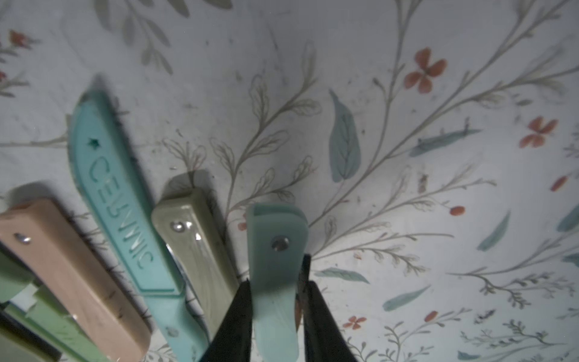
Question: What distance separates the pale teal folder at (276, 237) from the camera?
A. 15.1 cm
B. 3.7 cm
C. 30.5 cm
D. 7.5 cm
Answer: D

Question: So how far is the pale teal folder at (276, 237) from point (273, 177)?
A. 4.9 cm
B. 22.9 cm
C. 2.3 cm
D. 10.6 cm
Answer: C

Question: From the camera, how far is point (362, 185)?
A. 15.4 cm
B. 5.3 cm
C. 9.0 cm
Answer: C

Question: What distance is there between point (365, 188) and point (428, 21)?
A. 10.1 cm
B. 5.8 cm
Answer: B

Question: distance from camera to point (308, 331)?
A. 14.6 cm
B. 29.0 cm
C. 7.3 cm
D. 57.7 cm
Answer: C

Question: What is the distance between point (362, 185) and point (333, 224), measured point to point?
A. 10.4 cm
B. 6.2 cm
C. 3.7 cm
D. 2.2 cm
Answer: D

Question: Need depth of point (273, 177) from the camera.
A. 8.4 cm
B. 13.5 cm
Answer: A

